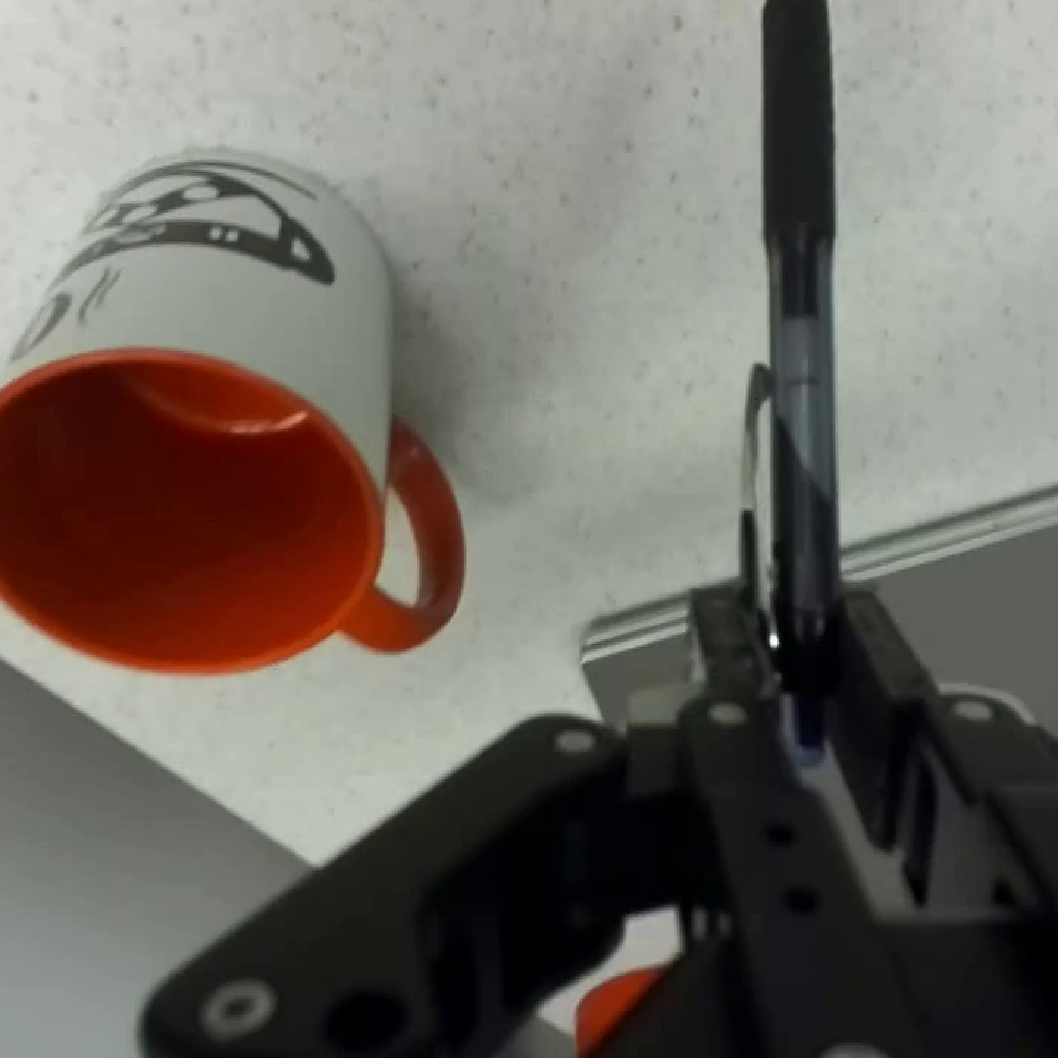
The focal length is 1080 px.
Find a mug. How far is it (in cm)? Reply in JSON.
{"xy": [184, 445], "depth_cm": 29.5}
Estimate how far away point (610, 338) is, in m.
0.309
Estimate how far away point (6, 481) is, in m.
0.223
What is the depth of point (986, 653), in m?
0.406
